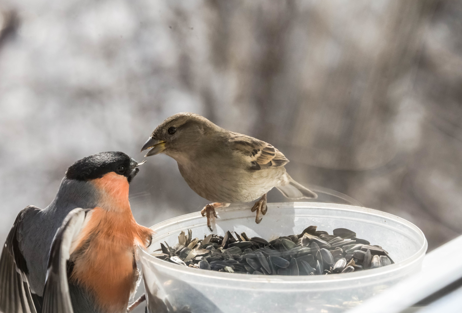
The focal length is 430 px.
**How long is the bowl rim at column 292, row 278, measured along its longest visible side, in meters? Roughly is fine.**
0.14 m

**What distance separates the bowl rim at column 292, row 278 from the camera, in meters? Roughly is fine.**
0.19 m

